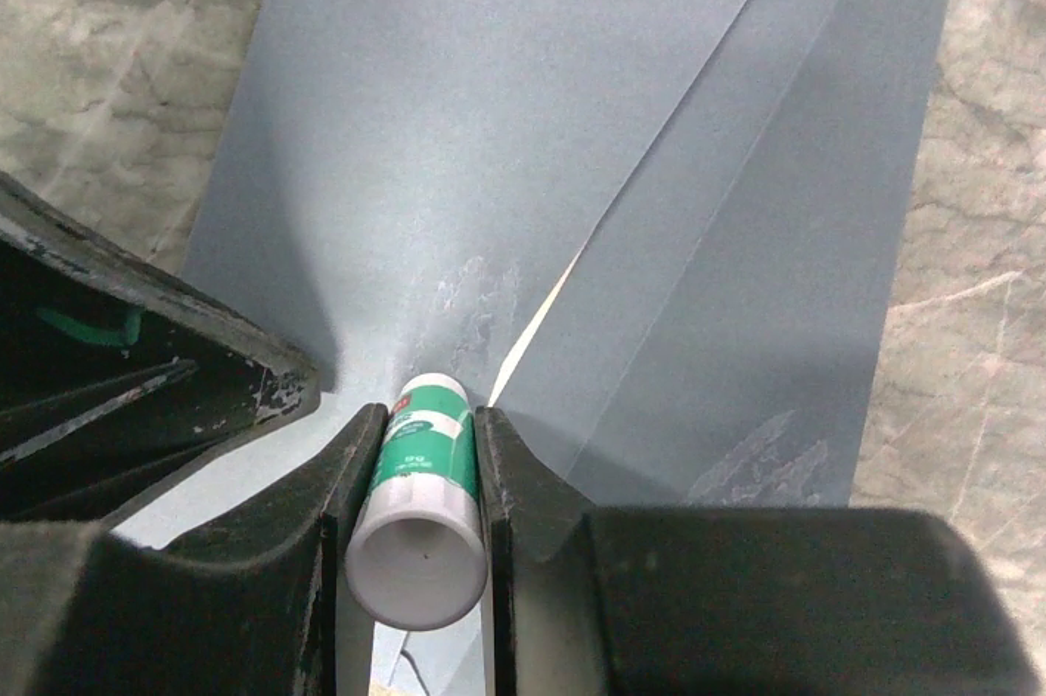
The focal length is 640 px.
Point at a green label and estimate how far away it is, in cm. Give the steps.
Pixel: (425, 449)
Endpoints: (386, 436), (473, 444)
Span in the image = √((473 - 386)² + (444 - 436)²) = 87 px
True span ≈ 1.6 cm
Distance = focal length × true span / span in the image = 640 × 1.6 / 87 = 11.8 cm
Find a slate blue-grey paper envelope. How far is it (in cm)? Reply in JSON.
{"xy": [472, 165], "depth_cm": 14.6}
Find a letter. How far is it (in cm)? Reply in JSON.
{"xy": [540, 322], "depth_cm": 15.6}
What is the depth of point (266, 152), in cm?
14.8
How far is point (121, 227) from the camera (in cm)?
15.6
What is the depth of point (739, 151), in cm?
14.2
